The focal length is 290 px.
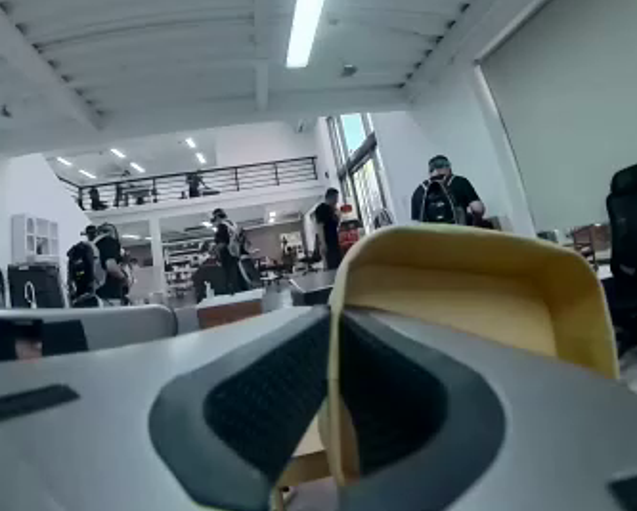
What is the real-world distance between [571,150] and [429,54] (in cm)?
179.8

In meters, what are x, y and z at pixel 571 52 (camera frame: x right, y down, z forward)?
(1.883, -1.331, 1.305)

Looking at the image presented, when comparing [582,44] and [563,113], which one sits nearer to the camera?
[582,44]

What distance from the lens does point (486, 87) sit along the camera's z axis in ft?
7.130

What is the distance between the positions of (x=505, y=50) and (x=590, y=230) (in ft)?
5.568

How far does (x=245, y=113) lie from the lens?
282.3 centimetres

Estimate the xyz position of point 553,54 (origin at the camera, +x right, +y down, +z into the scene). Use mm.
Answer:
(1843, -1402, 1438)

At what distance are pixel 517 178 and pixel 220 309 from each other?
9.521 feet

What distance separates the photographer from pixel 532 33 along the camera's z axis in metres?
1.501

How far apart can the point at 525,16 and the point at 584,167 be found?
133.2cm

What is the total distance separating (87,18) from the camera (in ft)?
4.031

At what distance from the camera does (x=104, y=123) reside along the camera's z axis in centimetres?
255.2

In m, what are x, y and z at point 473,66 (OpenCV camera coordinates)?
(1.544, -1.762, 2.162)

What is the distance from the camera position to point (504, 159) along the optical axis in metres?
2.200

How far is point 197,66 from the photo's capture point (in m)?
2.078

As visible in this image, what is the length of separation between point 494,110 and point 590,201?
3.939ft

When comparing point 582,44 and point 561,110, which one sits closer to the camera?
point 582,44

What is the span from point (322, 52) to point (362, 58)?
18.77 inches

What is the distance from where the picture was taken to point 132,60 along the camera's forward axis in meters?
1.799

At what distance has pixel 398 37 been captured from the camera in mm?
2136
